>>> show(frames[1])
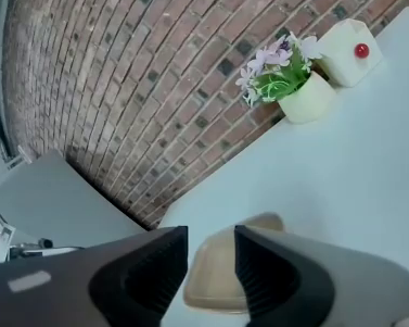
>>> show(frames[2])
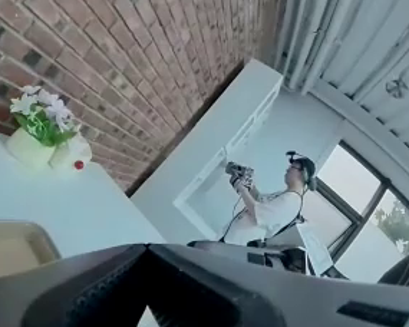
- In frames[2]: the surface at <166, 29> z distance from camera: 0.708 metres.
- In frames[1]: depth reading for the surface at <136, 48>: 0.439 metres.
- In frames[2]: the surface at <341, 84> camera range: 2.417 metres.
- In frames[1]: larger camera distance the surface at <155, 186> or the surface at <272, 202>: The surface at <155, 186>.
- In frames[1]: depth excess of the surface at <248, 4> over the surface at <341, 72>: 0.071 metres.
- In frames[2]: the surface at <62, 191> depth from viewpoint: 0.489 metres.
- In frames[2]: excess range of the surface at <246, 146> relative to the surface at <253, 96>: 0.826 metres.
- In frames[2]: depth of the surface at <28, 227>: 0.265 metres.
